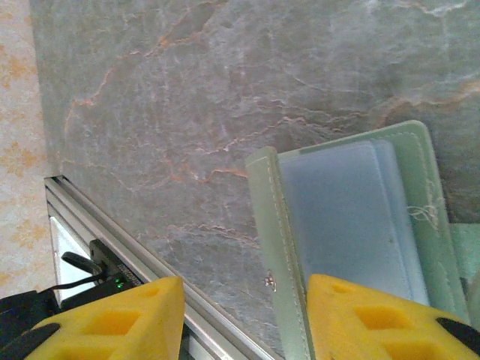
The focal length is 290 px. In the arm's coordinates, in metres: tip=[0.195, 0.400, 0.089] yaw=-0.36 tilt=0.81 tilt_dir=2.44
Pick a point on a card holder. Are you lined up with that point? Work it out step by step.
Card holder: pixel (352, 225)
Where the gripper would land if it went straight down: (291, 260)
Offset right in the image ≈ 0.008 m
Offset up in the image ≈ 0.006 m
Image right, in the arm's axes = (cos(yaw), sin(yaw)) = (cos(-0.36), sin(-0.36)) = (0.936, -0.352)
Image up, in the arm's axes = (-sin(yaw), cos(yaw)) = (0.352, 0.936)
Move = offset right × image right + offset up × image up = 0.008 × (0.936, -0.352) + 0.006 × (0.352, 0.936) = (0.010, 0.003) m
Goal = tip + move = (0.195, 0.400) + (0.010, 0.003) = (0.205, 0.403) m
Distance to move = √(0.010² + 0.003²) = 0.010 m
Lined up (within 0.02 m)? 0.010 < 0.02, so yes
